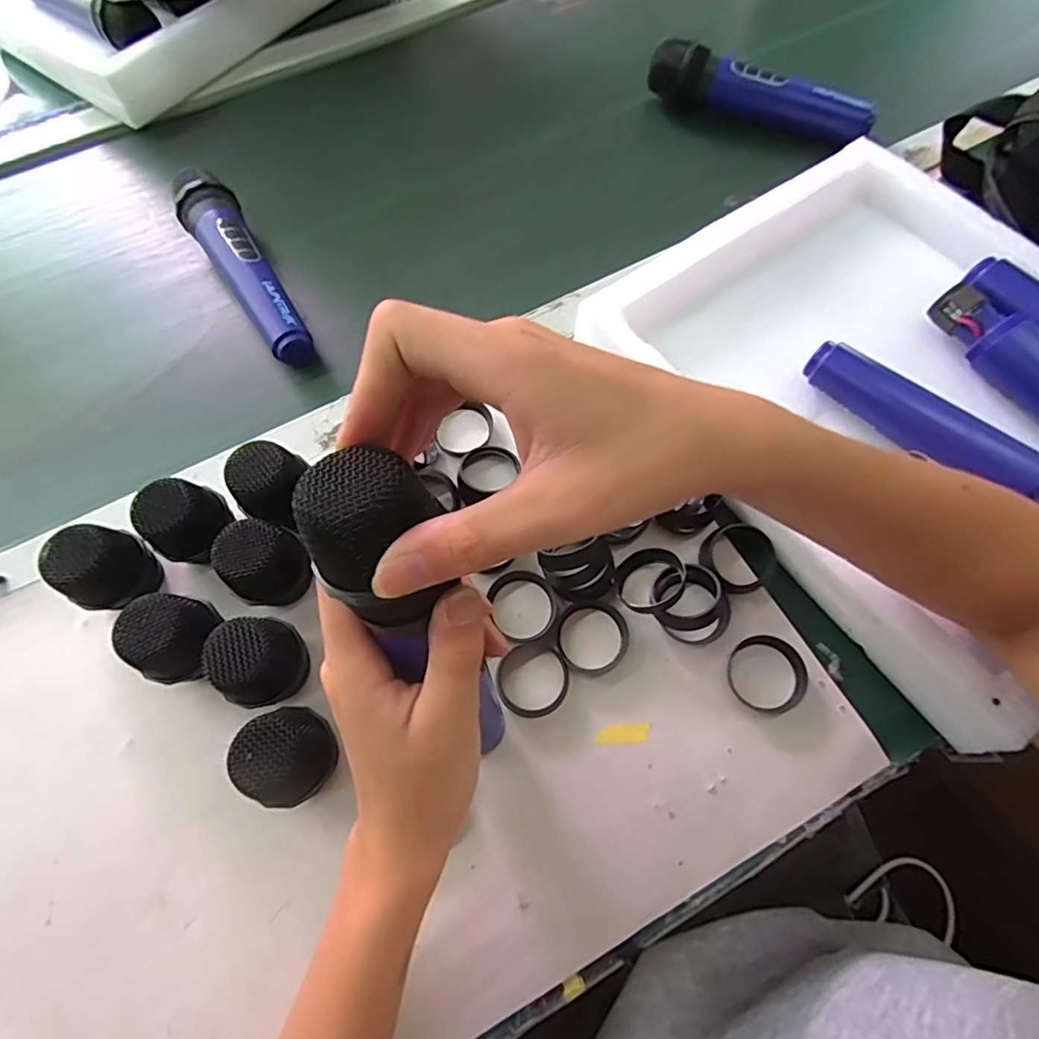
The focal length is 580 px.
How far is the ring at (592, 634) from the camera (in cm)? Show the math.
Endpoints: (592, 600), (592, 676)
Real size: about 4.6 cm
Apparent size = 676 - 600 = 76 px
Distance from the camera = focal length * real size / apparent size = 580 * 4.6 / 76 = 35.1 cm
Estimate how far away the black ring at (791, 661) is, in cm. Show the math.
Endpoints: (726, 675), (809, 675)
Real size: about 4.8 cm
Apparent size = 809 - 726 = 83 px
Distance from the camera = focal length * real size / apparent size = 580 * 4.8 / 83 = 33.5 cm
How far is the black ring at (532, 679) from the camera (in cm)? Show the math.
Endpoints: (532, 641), (532, 719)
Real size: about 4.6 cm
Apparent size = 719 - 641 = 78 px
Distance from the camera = focal length * real size / apparent size = 580 * 4.6 / 78 = 34.2 cm
